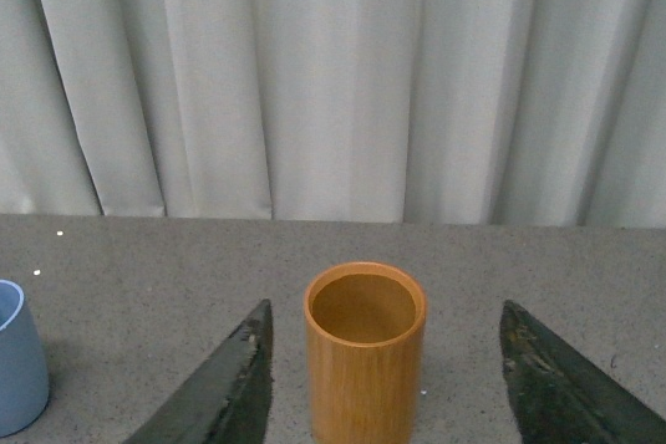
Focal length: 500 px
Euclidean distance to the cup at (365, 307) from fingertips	27.7 centimetres
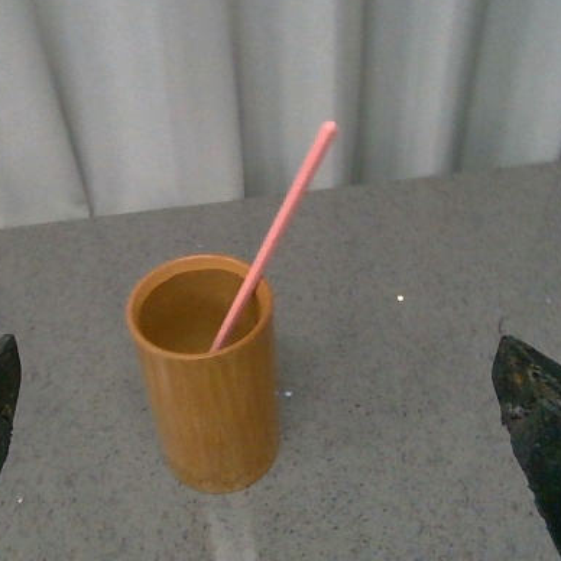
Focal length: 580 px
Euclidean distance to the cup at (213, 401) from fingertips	21.9 centimetres
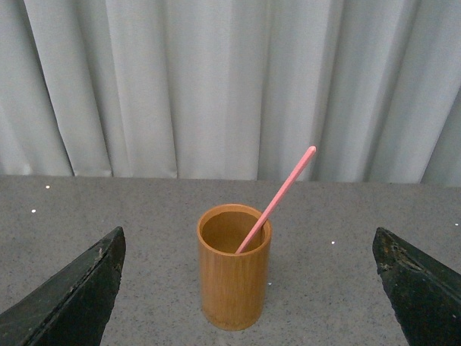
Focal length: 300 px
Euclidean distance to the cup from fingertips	23.1 centimetres
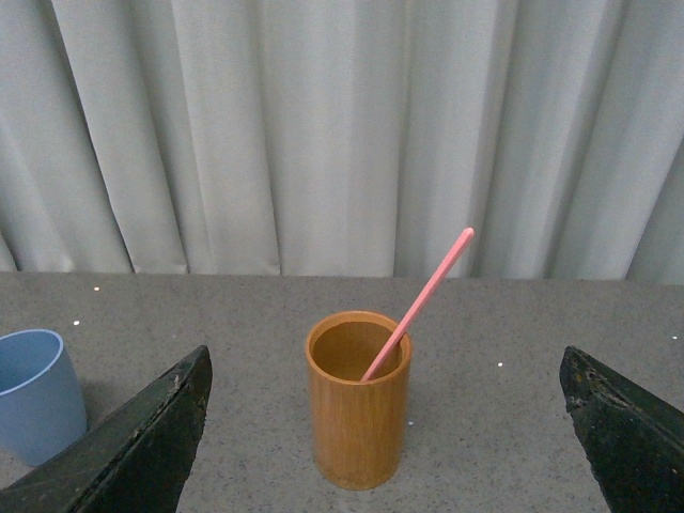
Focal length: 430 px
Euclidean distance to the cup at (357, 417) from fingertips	22.6 centimetres
